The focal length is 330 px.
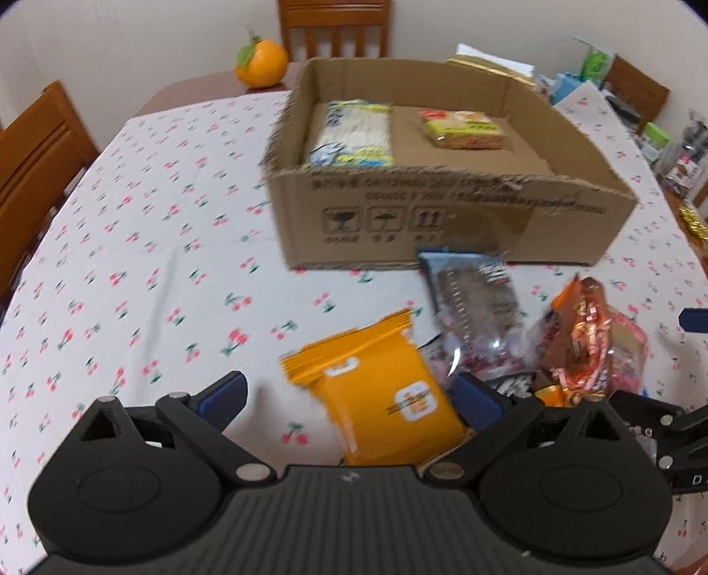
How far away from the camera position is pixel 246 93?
1.310 ft

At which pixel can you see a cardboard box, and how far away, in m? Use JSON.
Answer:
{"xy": [442, 212], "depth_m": 0.175}

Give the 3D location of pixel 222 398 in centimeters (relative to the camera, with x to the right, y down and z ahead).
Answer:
(-4.9, 3.8, 11.5)

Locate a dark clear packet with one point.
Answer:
[473,288]

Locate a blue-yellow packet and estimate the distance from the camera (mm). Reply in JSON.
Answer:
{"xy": [354, 132], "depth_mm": 260}

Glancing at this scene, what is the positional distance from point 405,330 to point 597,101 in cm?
50.2

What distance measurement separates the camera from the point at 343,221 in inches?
7.07

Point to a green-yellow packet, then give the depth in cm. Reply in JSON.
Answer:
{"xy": [465, 128], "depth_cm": 27.0}

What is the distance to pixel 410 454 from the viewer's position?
0.419ft

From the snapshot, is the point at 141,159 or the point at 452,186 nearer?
the point at 452,186

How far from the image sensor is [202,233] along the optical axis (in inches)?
9.25

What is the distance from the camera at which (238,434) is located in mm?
156

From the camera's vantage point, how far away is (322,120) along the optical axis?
1.001ft

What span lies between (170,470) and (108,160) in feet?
1.440

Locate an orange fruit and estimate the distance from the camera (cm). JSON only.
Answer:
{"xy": [261, 61], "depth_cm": 36.6}

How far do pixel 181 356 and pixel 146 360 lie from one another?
0.086 ft

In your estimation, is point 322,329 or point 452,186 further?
point 322,329

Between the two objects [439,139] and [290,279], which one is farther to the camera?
[439,139]

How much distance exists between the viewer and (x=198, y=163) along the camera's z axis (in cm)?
29.1

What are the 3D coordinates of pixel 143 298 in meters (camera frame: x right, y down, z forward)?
(-0.147, 0.001, 0.201)

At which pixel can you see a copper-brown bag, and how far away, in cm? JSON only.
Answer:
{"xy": [583, 335], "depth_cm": 15.2}

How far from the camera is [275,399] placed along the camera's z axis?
0.168 meters

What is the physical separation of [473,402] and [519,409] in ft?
0.114
